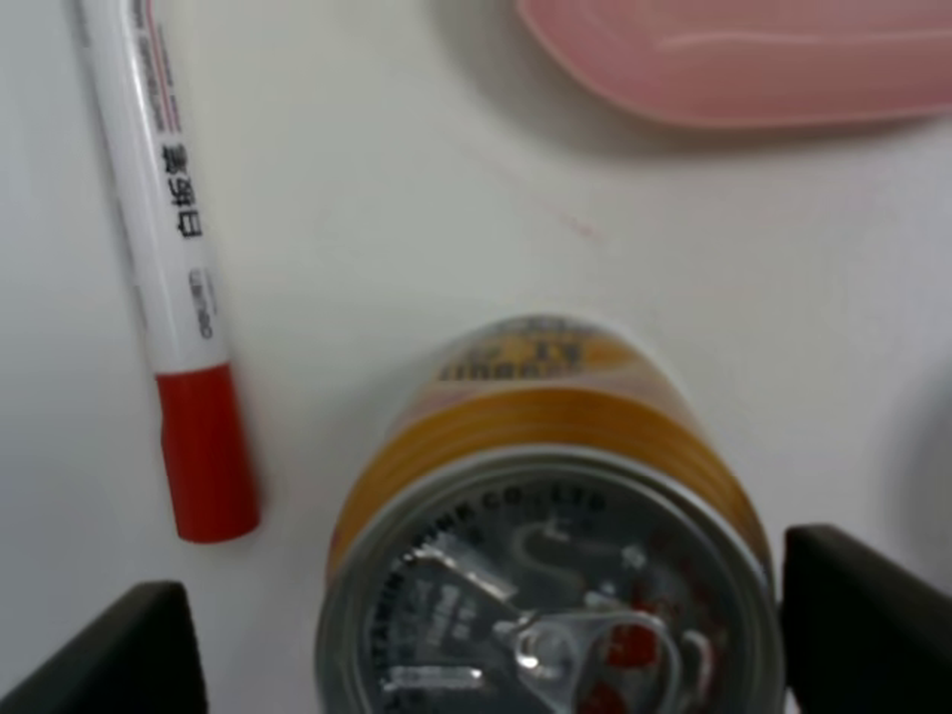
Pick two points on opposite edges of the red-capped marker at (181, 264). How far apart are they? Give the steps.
Physical span ≈ 1.6 cm
Endpoints: (135, 274), (209, 259)
Span in pixels = √((209 - 135)² + (274 - 259)²) = 76 px
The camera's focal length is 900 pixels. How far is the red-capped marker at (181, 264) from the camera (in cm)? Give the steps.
Distance = focal length · physical span / span in pixels = 900 · 1.6 / 76 = 18.9 cm
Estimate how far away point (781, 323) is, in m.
0.197
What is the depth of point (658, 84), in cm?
18.8
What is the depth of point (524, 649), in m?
0.124
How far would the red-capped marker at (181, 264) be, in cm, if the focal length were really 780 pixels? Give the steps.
Distance = focal length · physical span / span in pixels = 780 · 1.6 / 76 = 16.4 cm
